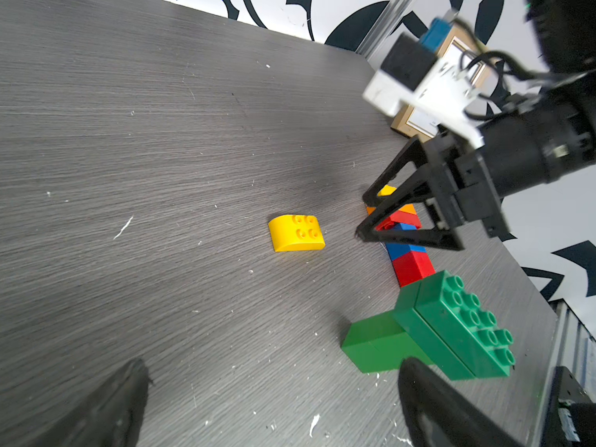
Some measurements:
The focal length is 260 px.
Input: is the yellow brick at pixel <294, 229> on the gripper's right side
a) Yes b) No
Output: a) Yes
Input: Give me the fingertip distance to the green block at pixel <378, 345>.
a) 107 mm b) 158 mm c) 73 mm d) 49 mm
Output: b) 158 mm
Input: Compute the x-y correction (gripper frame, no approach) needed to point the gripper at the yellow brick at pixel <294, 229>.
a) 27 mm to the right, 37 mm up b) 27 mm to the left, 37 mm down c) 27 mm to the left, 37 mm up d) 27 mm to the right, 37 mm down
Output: d) 27 mm to the right, 37 mm down
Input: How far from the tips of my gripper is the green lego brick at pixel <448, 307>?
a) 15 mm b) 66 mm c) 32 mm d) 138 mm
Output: d) 138 mm
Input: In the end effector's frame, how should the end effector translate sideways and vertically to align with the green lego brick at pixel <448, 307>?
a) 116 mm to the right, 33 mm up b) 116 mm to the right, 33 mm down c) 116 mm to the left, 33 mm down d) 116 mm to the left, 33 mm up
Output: b) 116 mm to the right, 33 mm down
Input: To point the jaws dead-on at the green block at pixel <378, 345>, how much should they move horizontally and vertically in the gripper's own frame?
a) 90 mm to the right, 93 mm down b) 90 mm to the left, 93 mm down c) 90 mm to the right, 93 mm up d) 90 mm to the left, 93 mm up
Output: a) 90 mm to the right, 93 mm down
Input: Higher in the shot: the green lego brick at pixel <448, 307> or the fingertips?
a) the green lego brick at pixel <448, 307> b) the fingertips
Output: a) the green lego brick at pixel <448, 307>
